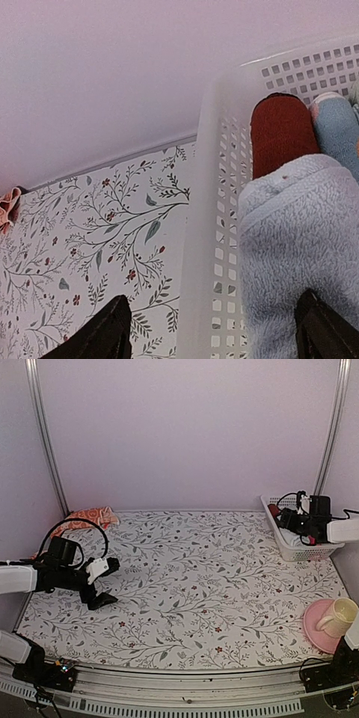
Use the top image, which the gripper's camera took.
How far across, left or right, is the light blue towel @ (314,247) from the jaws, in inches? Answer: 1.6 right
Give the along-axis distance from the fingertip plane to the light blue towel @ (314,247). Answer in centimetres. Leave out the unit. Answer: 1.0
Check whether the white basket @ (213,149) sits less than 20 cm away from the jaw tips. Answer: yes
